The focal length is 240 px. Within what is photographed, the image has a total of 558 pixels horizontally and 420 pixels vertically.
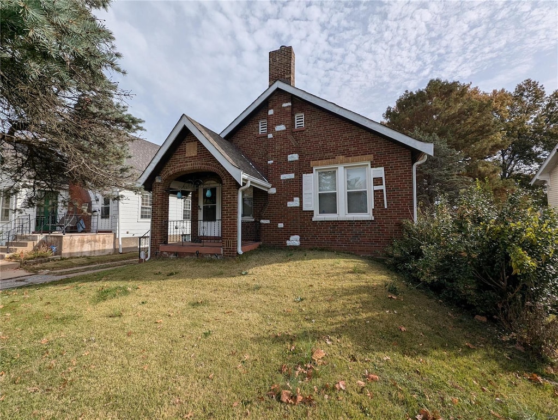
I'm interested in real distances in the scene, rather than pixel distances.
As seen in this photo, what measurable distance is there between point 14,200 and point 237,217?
15252 mm

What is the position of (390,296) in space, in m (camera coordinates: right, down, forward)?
(2.22, 1.72, 4.80)

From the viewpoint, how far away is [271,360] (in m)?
2.97

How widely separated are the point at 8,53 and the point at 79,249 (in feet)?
33.7

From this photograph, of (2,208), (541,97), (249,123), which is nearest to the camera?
(249,123)

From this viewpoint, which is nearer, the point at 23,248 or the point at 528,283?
the point at 528,283

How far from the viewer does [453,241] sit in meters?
4.84

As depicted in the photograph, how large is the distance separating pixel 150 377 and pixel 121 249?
44.8ft

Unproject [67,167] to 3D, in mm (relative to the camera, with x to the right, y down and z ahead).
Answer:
(-6011, -1207, 6875)

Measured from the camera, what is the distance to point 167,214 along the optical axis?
9180mm

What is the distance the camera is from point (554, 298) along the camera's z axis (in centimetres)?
359

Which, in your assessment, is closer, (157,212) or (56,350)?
(56,350)

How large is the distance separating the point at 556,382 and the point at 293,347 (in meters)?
3.06

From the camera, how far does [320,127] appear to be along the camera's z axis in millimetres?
9516

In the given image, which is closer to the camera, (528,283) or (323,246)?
(528,283)

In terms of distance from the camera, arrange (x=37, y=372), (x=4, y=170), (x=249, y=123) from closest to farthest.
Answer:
(x=37, y=372), (x=4, y=170), (x=249, y=123)

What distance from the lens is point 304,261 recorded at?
711 centimetres

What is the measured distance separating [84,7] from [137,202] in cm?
1059

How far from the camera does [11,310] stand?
4.68m

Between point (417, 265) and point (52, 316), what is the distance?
736 centimetres

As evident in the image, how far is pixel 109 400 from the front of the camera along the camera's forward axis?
239cm

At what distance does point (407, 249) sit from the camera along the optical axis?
671 cm

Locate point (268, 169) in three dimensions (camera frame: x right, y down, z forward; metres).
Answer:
(-0.42, -1.70, 10.06)
